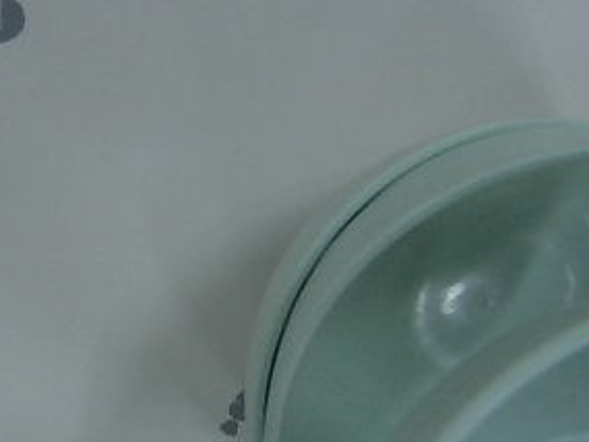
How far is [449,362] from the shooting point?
268 mm

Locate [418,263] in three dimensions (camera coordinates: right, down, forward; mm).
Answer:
(33, 11, 259)

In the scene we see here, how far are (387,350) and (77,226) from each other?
8.9 centimetres

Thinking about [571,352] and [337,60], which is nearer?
[571,352]

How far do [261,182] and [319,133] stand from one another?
0.021 meters

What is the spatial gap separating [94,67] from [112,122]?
15mm

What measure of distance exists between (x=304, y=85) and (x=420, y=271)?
60 mm

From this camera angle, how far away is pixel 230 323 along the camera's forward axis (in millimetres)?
270

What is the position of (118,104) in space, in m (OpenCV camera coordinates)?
(-0.046, -0.031, 0.250)

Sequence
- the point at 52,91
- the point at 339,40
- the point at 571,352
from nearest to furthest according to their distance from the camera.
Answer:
the point at 571,352, the point at 52,91, the point at 339,40

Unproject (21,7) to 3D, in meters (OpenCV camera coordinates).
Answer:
(-0.069, -0.054, 0.238)

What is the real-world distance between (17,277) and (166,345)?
0.045 meters

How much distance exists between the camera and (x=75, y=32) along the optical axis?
0.243 meters

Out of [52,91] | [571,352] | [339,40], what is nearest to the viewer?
[571,352]

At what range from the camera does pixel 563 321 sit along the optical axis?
0.631 ft

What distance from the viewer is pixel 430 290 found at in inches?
10.36

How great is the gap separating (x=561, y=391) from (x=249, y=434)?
4.11 inches

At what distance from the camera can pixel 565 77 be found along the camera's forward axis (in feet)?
0.950

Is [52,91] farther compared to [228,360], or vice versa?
[228,360]

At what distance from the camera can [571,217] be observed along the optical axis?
0.262 metres

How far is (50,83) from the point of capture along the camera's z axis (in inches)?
9.58

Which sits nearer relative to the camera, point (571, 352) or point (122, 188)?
point (571, 352)

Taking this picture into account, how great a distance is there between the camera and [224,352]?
271 mm
